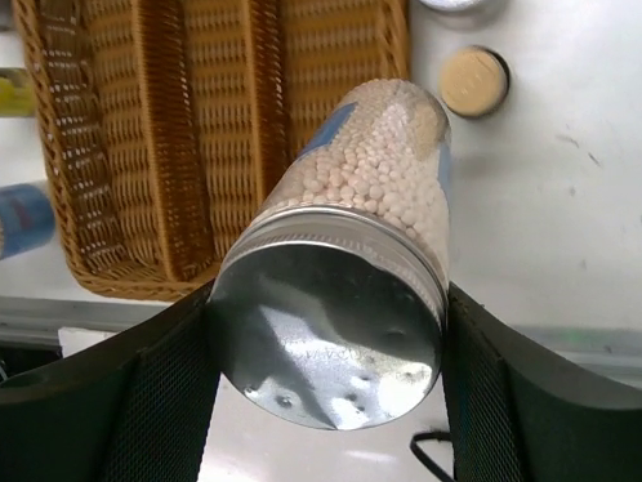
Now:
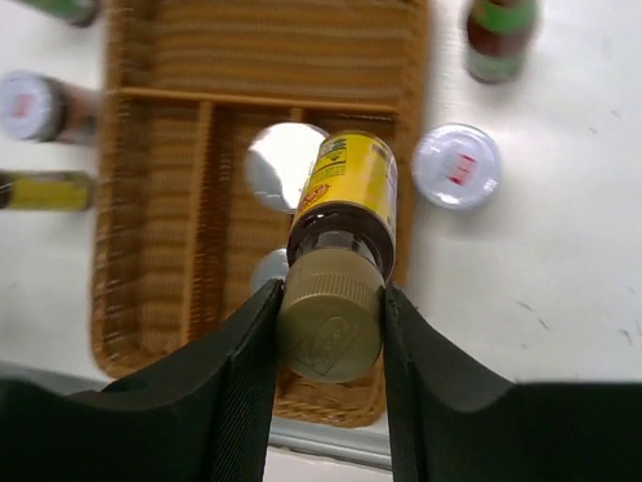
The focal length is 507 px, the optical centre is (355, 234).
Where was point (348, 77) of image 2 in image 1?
out of view
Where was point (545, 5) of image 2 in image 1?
out of view
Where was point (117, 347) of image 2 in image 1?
[100, 261]
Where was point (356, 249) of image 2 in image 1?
moved
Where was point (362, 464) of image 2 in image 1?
hidden
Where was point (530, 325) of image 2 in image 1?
[577, 164]
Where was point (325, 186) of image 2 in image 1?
moved
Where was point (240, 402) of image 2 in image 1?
on the gripper
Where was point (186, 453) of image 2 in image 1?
on the gripper
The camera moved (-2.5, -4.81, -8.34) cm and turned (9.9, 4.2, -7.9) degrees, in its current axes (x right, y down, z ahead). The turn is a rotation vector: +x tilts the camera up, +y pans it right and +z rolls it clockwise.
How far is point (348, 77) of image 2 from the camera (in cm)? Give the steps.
Same point in image 1: out of view, so can't triangulate
Estimated depth ~ 46.4 cm
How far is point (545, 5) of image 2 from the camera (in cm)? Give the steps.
Same point in image 1: out of view, so can't triangulate
Estimated depth ~ 42.8 cm
